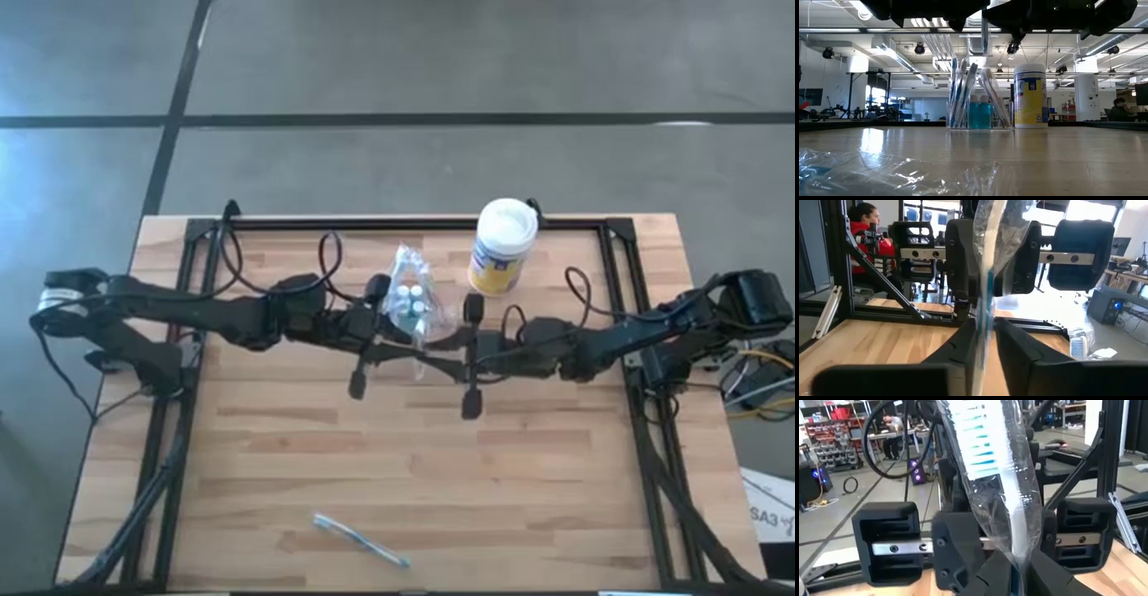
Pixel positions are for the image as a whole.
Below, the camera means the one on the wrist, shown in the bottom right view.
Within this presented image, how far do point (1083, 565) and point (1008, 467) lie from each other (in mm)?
150

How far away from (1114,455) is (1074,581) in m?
0.554

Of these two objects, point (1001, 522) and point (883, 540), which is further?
point (883, 540)

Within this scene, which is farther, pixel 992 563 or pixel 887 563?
pixel 887 563

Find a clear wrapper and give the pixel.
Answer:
[1000, 475]

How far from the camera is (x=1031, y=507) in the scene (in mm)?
96

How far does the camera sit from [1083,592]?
61 millimetres

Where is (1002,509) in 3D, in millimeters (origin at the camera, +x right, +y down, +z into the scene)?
(12, 5, 98)

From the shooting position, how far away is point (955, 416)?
0.315ft

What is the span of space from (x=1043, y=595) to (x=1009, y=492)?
43mm

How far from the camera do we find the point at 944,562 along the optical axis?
18.2 cm

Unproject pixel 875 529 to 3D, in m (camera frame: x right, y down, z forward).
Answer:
(-0.072, 0.024, 0.182)

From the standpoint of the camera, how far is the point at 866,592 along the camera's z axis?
1.882 ft

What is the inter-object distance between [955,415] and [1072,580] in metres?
0.073

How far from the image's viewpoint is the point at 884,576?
189mm

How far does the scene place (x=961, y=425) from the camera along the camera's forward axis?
96 millimetres

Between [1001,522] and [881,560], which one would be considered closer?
[1001,522]

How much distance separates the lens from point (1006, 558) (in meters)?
0.090
